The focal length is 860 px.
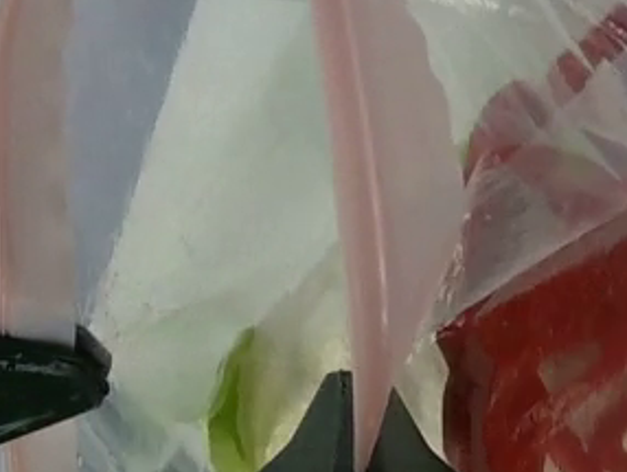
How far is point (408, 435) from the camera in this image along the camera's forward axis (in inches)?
4.24

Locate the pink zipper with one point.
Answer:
(340, 71)

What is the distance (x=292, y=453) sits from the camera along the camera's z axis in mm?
102

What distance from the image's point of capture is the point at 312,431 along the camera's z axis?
0.111m

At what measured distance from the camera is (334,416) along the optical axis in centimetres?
11.7

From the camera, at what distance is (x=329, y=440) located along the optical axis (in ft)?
0.350

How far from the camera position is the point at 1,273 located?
169mm
